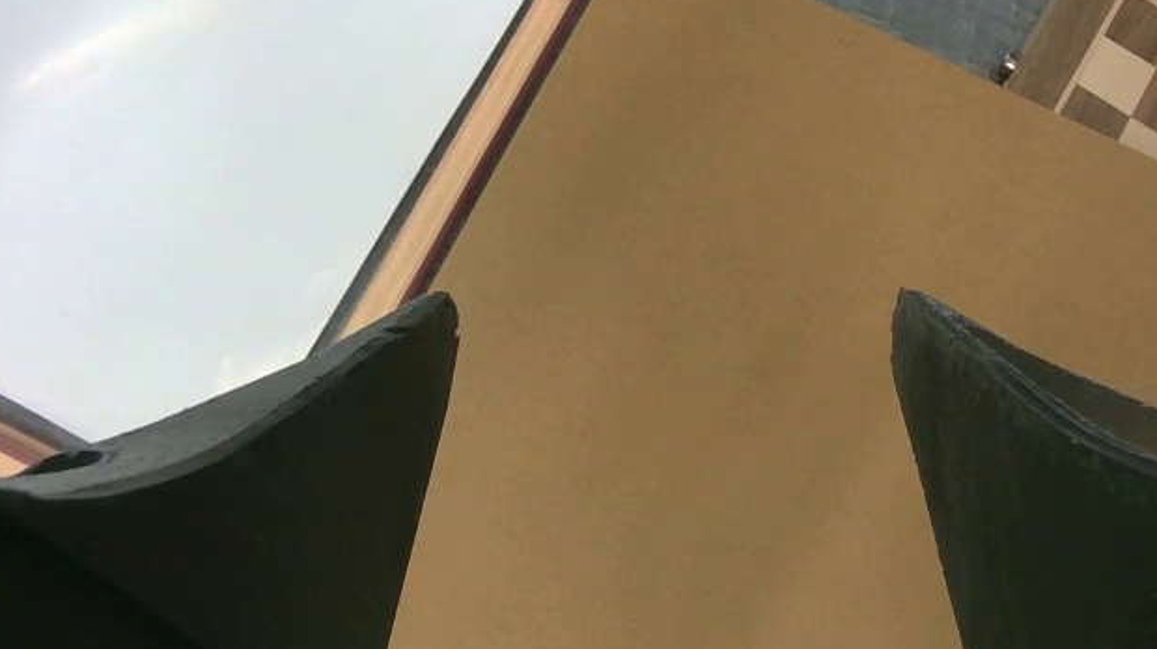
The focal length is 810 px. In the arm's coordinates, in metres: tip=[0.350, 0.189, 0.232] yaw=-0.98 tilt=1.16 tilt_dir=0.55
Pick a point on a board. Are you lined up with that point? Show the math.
Board: at (788, 194)
Spot straight below the gripper: (642, 384)
Offset right in the image ~ 0.065 m
Offset up in the image ~ 0.082 m
Image right, in the arm's axes = (cos(yaw), sin(yaw)) = (cos(-0.98), sin(-0.98)) = (0.557, -0.830)
Image up, in the arm's axes = (-sin(yaw), cos(yaw)) = (0.830, 0.557)
Move = offset right * image right + offset up * image up = 0.065 * (0.557, -0.830) + 0.082 * (0.830, 0.557) = (0.104, -0.008) m
New position = tip + move = (0.350, 0.189) + (0.104, -0.008) = (0.454, 0.181) m
Length of the move = sqrt(0.104**2 + (-0.008)**2) = 0.104 m
Lined up (within 0.02 m)? 0.104 >= 0.02, so no
